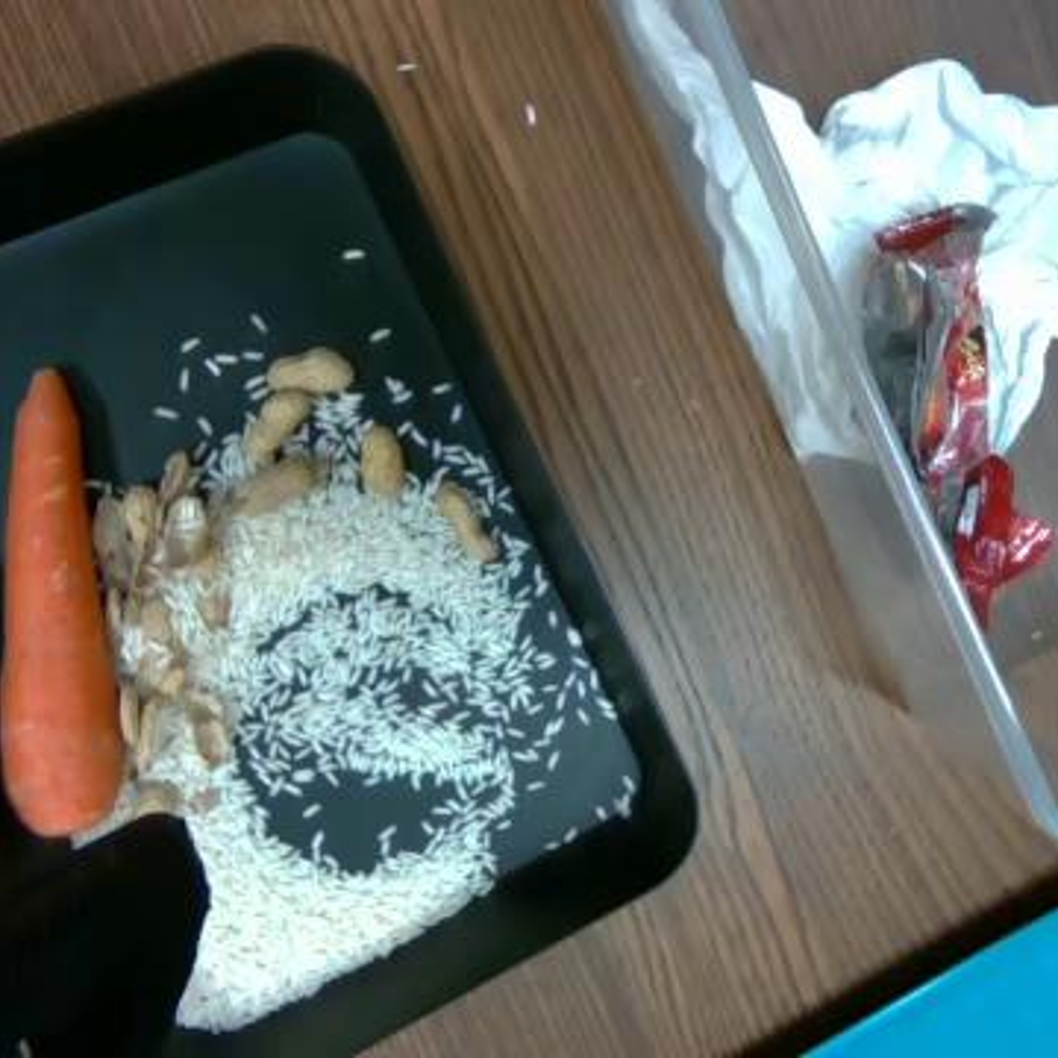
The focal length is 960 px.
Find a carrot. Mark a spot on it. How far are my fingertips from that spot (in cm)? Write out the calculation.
Where the fingertips would meet: pixel (651, 871), depth ≈ 9.5 cm
Carrot: pixel (63, 750), depth ≈ 26.8 cm
Forward = object depth - fingertip depth = 26.8 - 9.5 = 17.3 cm
Right of the fingertips ≈ -16.8 cm
Down from the fingertips ≈ 2.8 cm
Distance = sqrt(forward^2 + right^2 + down^2) = sqrt(17.3^2 + (-16.8)^2 + 2.8^2) = 24.3 cm
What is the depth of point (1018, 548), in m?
0.31
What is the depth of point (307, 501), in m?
0.30
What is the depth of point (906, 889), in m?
0.37
